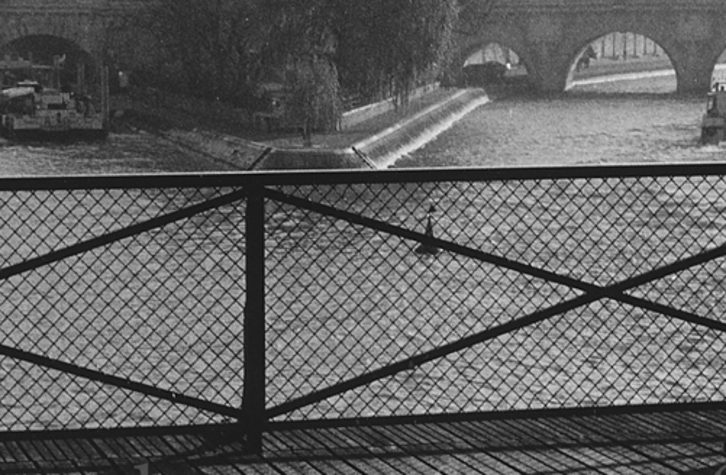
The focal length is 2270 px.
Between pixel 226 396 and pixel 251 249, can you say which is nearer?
pixel 251 249

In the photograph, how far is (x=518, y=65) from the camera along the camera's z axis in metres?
70.9

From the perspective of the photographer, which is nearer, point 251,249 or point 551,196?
point 251,249

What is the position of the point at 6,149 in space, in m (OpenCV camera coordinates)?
(-7.10, -1.75, 45.12)

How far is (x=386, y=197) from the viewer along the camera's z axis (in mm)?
38047

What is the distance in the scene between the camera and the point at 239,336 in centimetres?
1941

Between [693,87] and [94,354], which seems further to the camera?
[693,87]

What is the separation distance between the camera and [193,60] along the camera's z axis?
51314mm

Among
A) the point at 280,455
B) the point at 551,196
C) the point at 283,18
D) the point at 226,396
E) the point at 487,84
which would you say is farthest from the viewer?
the point at 487,84

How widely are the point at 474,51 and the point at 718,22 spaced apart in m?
7.32

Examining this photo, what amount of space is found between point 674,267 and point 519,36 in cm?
5809

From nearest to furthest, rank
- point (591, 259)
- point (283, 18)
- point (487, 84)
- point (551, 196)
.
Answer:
point (591, 259) → point (551, 196) → point (283, 18) → point (487, 84)

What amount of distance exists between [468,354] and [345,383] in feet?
40.3

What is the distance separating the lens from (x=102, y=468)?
17.9ft

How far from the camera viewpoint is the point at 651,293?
22.0 meters

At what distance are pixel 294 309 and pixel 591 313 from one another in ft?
9.23

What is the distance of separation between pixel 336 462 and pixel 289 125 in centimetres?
3803

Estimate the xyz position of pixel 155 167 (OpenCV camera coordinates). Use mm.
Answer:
(-3744, -1271, 41037)

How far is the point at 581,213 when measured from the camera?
2926 centimetres

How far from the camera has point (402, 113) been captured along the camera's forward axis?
47067mm

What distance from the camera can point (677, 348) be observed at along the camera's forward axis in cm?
1927

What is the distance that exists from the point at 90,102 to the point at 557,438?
45.0 meters

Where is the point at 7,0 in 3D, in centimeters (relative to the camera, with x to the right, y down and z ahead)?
(-959, -640, 6133)
